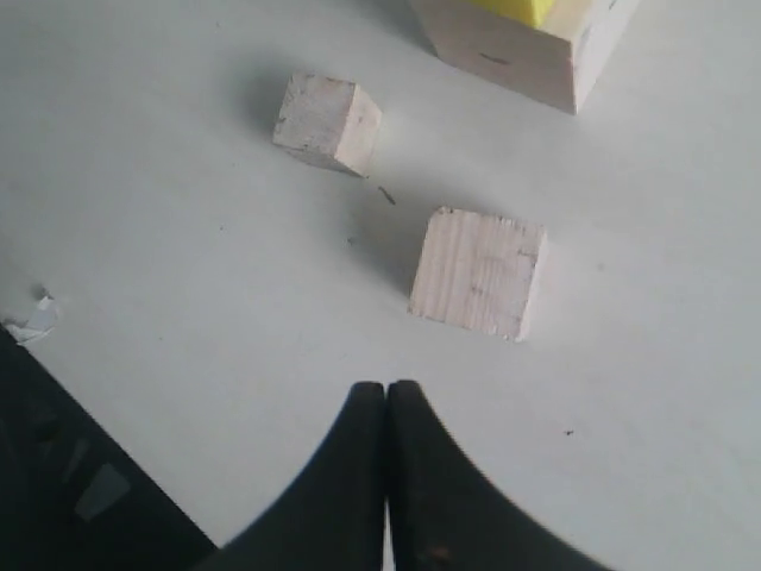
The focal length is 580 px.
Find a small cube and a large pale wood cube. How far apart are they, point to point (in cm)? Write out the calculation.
Small cube: at (328, 124), depth ≈ 29.9 cm
Large pale wood cube: at (553, 62), depth ≈ 24.7 cm
Gap across the image ≈ 10.0 cm
Depth gap = 29.9 - 24.7 = 5.2 cm
Total distance = √(gap across the image² + depth gap²) = √(10.0² + 5.2²) = 11.3 cm
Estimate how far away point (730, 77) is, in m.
0.273
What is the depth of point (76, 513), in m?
0.490
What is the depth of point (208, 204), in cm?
36.9
